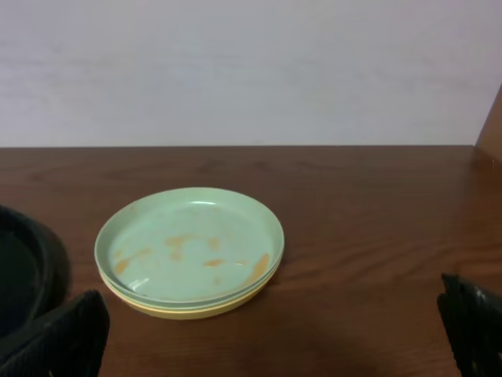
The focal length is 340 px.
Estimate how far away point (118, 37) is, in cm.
50.3
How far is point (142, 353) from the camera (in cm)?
26.2
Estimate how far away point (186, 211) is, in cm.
39.9
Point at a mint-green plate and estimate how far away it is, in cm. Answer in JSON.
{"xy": [189, 244], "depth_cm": 35.5}
